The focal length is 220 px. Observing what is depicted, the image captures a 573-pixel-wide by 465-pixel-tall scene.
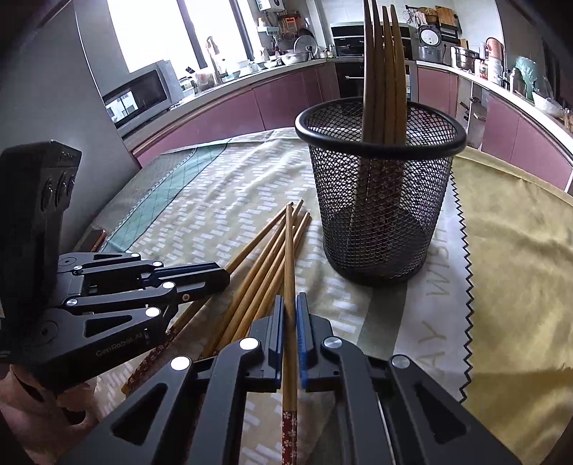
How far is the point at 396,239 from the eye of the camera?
4.06 inches

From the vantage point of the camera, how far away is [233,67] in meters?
1.27

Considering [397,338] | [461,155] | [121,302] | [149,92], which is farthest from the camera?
[149,92]

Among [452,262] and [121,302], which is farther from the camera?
[452,262]

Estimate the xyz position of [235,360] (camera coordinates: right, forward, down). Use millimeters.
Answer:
(-18, 69, 40)

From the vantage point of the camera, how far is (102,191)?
0.39 meters

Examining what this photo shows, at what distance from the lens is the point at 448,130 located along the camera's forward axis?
8.1cm

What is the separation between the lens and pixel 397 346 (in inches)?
4.12

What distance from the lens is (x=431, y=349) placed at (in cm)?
9.6

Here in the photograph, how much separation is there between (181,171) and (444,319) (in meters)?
0.40

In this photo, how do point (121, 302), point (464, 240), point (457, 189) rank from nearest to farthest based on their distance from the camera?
point (121, 302) < point (464, 240) < point (457, 189)

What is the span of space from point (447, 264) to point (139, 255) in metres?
0.23

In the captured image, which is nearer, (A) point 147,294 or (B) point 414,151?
(B) point 414,151

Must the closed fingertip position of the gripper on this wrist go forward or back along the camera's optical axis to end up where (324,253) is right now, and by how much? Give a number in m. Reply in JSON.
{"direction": "forward", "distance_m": 0.032}

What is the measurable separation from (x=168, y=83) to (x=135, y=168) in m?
0.52

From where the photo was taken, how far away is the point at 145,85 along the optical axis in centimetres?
57.0

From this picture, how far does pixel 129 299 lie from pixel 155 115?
964 millimetres

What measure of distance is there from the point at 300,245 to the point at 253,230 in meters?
0.05

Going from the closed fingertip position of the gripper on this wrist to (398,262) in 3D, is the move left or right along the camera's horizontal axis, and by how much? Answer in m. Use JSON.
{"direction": "right", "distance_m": 0.064}

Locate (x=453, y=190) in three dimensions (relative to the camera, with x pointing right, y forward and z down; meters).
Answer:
(0.170, 0.171, -0.059)

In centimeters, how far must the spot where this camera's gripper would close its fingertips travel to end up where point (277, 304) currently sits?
2.1

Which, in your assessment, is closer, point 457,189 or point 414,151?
point 414,151

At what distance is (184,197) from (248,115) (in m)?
0.91

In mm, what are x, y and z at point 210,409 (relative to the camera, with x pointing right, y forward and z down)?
(-22, 47, 45)

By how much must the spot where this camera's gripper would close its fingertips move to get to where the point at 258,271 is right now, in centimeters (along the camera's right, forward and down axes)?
(-2.3, 3.1, -1.9)

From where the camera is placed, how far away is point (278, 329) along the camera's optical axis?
91 millimetres

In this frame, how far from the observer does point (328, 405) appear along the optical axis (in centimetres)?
9.4
